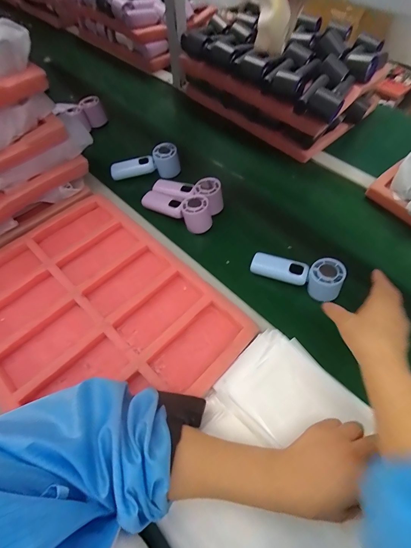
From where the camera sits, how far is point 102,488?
0.270 meters

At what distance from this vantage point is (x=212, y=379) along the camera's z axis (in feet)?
1.360

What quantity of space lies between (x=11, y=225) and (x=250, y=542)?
2.017 ft

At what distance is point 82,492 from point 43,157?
51.9cm

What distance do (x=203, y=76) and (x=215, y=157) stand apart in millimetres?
479

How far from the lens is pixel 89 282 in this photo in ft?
1.635

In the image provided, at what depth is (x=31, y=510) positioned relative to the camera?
7.90 inches

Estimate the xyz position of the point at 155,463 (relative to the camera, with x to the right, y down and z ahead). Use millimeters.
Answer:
(-47, 180, 276)

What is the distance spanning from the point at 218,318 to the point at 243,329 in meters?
0.043

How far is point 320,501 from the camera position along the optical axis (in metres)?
0.288

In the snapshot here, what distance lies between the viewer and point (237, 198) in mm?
958

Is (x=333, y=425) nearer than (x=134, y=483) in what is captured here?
No

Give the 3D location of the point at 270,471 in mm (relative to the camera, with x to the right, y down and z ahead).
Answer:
(70, 211, 311)

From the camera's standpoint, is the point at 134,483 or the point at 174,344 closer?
the point at 134,483

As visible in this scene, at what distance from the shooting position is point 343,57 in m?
0.696

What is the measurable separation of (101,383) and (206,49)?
2.649 ft

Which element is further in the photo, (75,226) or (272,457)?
(75,226)

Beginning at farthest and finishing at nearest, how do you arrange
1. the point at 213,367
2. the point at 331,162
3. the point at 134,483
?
the point at 331,162 → the point at 213,367 → the point at 134,483

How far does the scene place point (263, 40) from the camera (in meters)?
0.188

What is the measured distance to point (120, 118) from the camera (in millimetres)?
1113

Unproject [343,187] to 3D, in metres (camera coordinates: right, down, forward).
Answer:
(0.345, -0.216, 0.730)

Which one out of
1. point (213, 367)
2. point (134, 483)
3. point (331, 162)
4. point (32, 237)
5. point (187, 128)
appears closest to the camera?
point (134, 483)

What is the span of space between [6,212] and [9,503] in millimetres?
460
